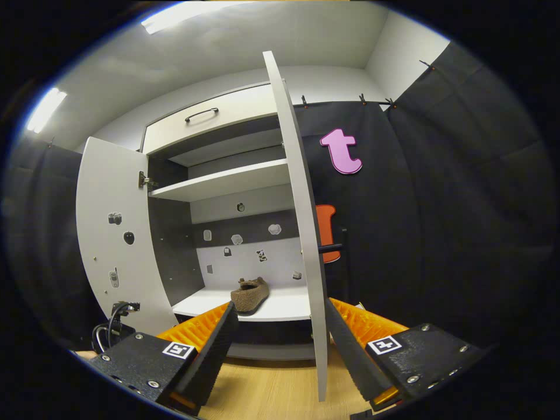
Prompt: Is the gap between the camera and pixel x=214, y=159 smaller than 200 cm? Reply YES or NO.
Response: YES

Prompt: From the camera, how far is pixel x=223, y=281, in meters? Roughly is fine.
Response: about 0.73 m

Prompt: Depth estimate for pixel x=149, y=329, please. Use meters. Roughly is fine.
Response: about 0.32 m

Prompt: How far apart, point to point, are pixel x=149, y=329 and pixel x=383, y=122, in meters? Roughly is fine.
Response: about 1.55 m

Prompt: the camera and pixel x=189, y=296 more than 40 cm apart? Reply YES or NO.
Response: YES

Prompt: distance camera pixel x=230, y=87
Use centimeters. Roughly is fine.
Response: about 110 cm

